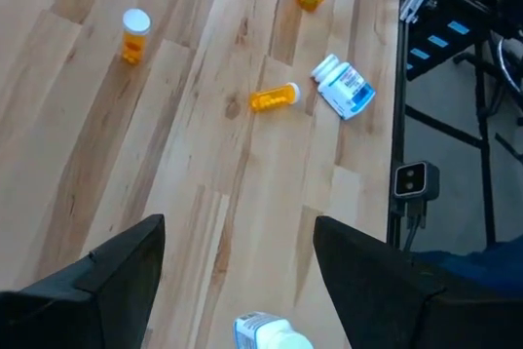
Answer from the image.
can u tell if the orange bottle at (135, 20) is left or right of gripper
left
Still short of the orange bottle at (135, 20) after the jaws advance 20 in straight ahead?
no
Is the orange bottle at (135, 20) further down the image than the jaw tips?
no
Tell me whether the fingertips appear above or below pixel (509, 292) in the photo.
above
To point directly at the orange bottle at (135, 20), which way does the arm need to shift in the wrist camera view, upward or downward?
up
